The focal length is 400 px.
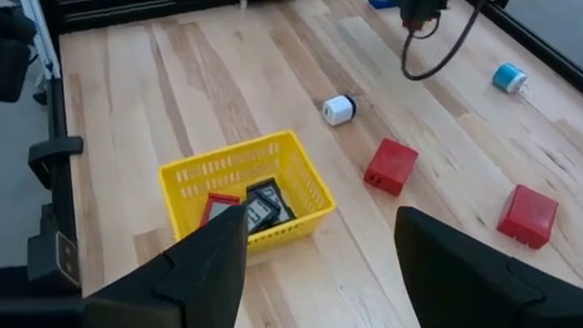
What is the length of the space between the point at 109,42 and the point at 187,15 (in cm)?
14.0

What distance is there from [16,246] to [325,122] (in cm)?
132.4

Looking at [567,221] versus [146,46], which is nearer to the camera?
[567,221]

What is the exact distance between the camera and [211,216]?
16.71 inches

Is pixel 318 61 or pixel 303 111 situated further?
pixel 318 61

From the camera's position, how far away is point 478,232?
44.3 cm

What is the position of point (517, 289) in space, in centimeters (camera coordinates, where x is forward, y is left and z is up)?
(6.3, -3.6, -2.0)

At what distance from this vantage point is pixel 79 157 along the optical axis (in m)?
0.476

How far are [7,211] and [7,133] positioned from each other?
0.411 m

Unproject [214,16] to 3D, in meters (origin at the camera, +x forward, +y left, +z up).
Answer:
(0.680, 0.136, 0.258)

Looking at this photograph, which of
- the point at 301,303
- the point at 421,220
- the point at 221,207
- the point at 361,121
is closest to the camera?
the point at 421,220

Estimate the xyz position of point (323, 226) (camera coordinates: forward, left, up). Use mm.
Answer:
(436, -35, -68)

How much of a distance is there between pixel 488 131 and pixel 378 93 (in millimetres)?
159

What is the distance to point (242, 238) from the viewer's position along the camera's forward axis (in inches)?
3.73

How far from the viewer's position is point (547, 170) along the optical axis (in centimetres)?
50.5

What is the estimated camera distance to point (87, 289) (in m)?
0.377

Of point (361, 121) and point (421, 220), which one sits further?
point (361, 121)

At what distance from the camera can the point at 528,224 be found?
42.0 cm

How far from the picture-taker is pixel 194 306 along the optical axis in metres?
0.063

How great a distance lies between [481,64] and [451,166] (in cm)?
23.9

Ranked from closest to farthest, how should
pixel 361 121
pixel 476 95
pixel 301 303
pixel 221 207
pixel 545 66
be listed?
pixel 301 303
pixel 221 207
pixel 361 121
pixel 476 95
pixel 545 66

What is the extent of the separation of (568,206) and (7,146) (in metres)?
1.887

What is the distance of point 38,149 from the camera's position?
1.545ft
